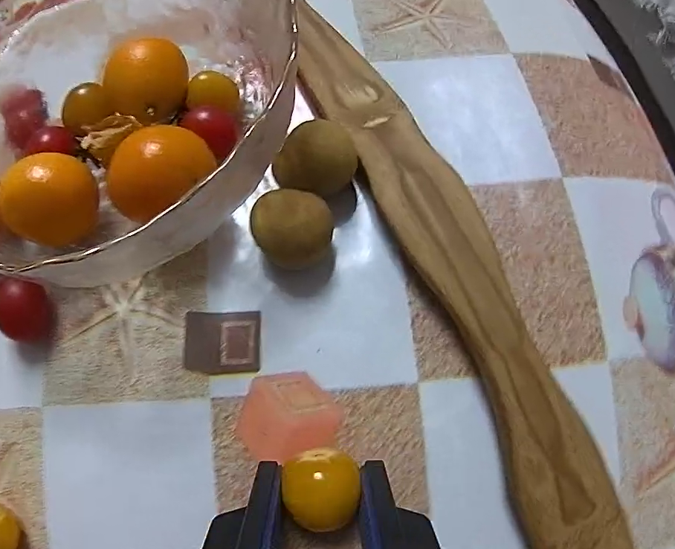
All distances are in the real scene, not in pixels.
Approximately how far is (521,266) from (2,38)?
32.5 centimetres

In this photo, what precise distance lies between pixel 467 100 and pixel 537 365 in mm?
106

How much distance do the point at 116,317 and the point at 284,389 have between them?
0.205 feet

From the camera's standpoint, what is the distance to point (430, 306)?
14.1 cm

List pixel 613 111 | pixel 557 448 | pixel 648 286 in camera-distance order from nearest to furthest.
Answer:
pixel 557 448 < pixel 648 286 < pixel 613 111

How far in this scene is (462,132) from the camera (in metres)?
0.16

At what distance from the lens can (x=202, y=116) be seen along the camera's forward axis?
0.469 feet

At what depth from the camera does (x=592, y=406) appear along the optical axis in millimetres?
123

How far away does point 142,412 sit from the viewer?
0.13 metres

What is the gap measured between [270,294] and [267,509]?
0.229 ft

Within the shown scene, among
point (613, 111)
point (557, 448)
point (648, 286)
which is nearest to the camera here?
point (557, 448)

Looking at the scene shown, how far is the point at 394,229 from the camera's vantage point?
0.461 ft

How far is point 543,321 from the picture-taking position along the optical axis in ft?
0.44

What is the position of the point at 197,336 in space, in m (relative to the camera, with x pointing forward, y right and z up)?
(0.137, -0.044, -0.019)

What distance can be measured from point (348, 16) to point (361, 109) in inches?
2.89

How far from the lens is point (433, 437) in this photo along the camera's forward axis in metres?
0.13

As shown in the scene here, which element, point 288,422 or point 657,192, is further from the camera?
point 657,192

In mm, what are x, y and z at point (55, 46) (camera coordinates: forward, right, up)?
(142, -109, 98)

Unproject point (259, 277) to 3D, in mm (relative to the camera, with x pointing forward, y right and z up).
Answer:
(144, -25, -1)

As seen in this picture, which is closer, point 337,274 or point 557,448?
point 557,448

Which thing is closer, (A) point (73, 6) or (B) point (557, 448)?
(B) point (557, 448)

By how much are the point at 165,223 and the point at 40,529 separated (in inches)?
4.40

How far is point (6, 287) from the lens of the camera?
0.12m
